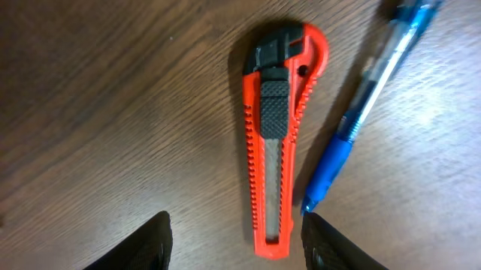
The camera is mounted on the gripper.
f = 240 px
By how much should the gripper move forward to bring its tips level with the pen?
Along the tool axis, the pen sits beyond the tool tip by 4.0 centimeters.
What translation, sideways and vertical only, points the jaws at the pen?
The in-plane displacement between the gripper axis and the pen amounts to 7.1 centimeters right and 6.6 centimeters up.
